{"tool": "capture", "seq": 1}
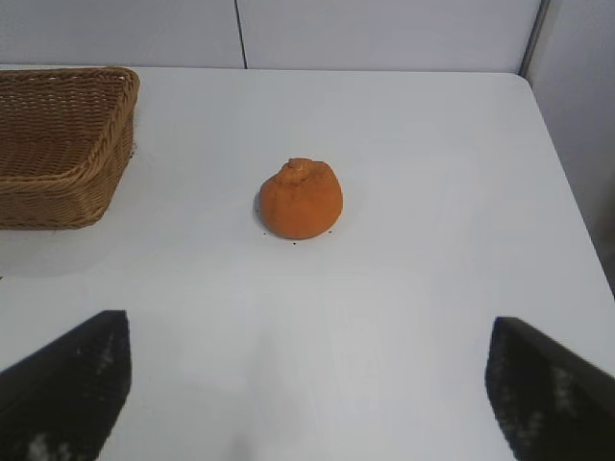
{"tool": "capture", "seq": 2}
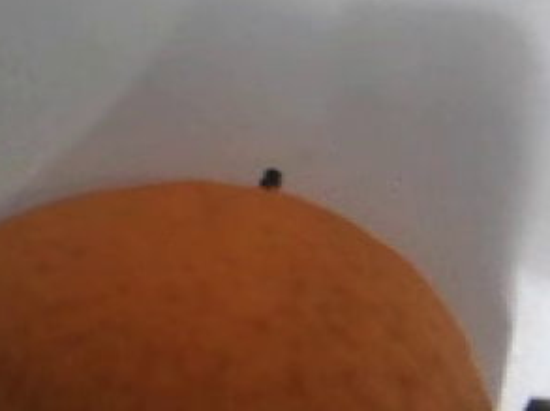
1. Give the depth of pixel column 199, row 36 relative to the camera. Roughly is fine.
12 cm
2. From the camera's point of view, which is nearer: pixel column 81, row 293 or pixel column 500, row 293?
pixel column 81, row 293
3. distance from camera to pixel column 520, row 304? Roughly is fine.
14 cm
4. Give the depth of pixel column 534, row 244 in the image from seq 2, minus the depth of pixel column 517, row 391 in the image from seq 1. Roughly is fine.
3 cm
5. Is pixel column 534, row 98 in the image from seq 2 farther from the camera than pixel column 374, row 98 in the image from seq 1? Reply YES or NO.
NO
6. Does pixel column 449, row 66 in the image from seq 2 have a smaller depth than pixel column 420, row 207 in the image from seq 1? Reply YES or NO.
YES
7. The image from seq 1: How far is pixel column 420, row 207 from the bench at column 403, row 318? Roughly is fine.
13 cm
